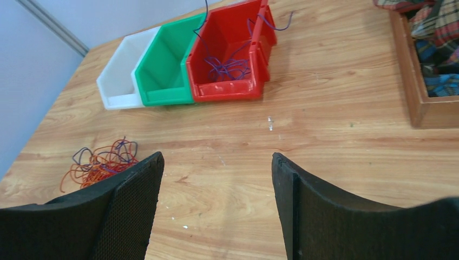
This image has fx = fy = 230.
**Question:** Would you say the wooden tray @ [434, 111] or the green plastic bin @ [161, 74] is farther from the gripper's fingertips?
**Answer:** the green plastic bin

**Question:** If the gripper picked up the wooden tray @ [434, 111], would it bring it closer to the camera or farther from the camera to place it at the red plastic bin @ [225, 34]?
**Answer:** farther

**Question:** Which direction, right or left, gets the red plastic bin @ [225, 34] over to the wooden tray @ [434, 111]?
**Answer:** right

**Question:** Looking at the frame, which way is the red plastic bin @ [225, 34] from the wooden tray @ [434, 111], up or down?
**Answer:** up

